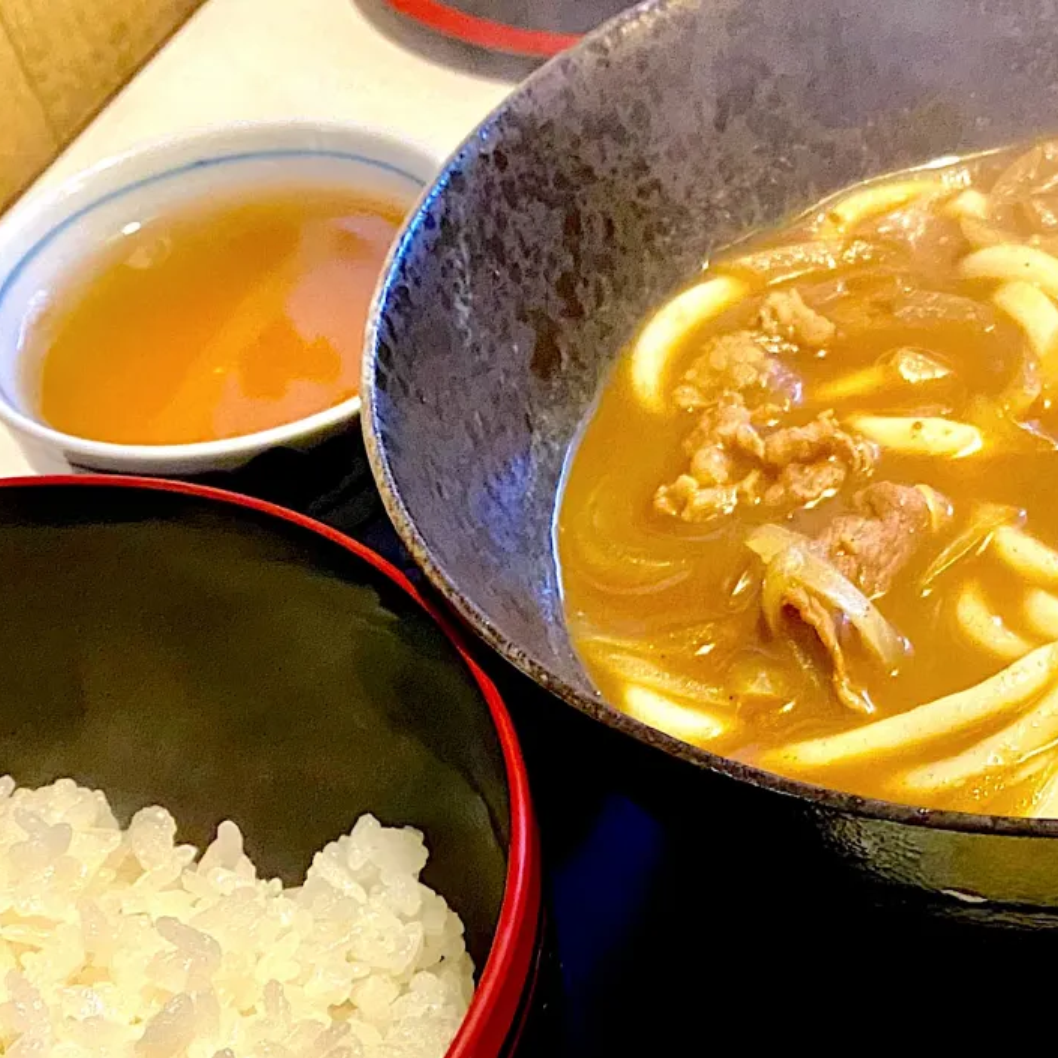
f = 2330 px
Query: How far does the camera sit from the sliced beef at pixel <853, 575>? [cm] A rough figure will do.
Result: Approximately 37cm
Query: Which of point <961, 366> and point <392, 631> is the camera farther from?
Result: Point <961, 366>
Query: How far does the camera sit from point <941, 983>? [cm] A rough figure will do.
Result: Approximately 35cm
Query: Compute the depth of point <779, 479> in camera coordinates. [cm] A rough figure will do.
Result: Approximately 40cm
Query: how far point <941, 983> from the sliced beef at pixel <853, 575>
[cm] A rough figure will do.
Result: Approximately 7cm
